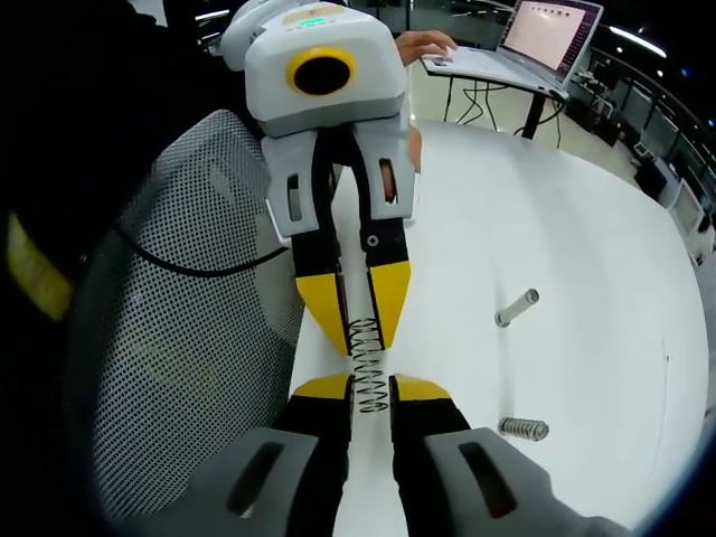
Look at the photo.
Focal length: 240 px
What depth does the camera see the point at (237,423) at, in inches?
6.0 inches.
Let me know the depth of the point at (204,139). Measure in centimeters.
13.7 centimeters.
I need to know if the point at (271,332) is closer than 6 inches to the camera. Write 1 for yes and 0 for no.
0
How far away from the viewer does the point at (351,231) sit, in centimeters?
26.0 centimeters.
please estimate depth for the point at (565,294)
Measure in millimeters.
201 millimeters.
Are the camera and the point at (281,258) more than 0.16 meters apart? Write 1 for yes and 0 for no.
1
